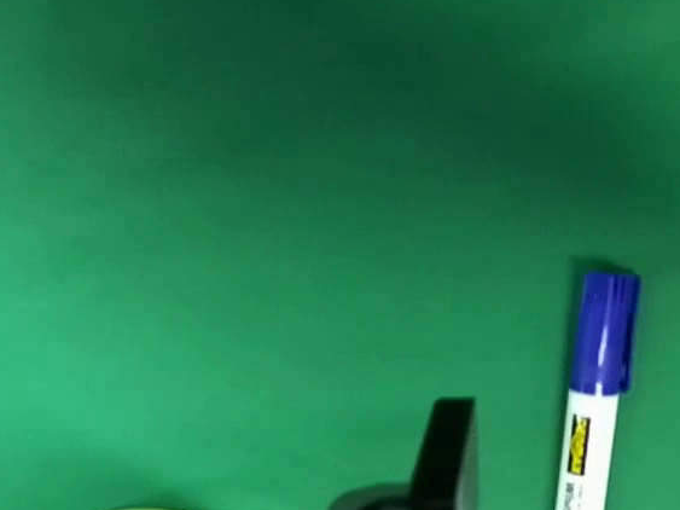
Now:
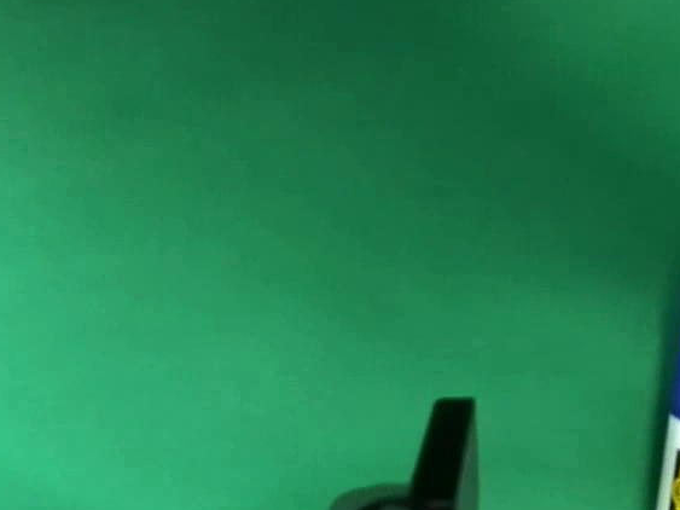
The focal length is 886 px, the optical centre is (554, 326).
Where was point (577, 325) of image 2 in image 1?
[500, 322]
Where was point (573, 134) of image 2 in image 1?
[495, 183]
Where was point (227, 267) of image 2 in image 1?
[243, 279]
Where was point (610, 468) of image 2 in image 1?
[526, 430]
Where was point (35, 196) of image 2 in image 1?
[104, 226]
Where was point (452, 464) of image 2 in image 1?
on the gripper
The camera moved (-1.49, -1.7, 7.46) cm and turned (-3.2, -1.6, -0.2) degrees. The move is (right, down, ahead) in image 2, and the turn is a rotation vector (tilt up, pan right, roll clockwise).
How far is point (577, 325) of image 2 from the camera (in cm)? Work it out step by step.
Same point in image 1: (500, 322)
Lens distortion: small
With the camera's turn undone = (500, 322) rotated by (3.2, 1.6, 0.2) degrees = (525, 272)
Parallax in y = 272 - 325 = -53 px
Pixels from centre = 272 - 326 = -54 px
Depth = (focal length · move down - pixels from centre · move ahead) / parallax = (886 · (-1.7) - (-54) · 7.46) / (-53) = (-1506.2 - (-402.84)) / (-53) = -1103.36 / (-53) = 20.8 cm
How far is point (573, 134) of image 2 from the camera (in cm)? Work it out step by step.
Same point in image 1: (495, 183)
Lens distortion: small
With the camera's turn undone = (495, 183) rotated by (3.2, 1.6, 0.2) degrees = (520, 132)
Parallax in x = 520 - 573 = -53 px
Pixels from centre = 520 - 554 = -34 px
Depth = (focal length · move right - pixels from centre · move ahead) / parallax = (886 · (-1.49) - (-34) · 7.46) / (-53) = (-1320.14 - (-253.64)) / (-53) = -1066.5 / (-53) = 20.1 cm
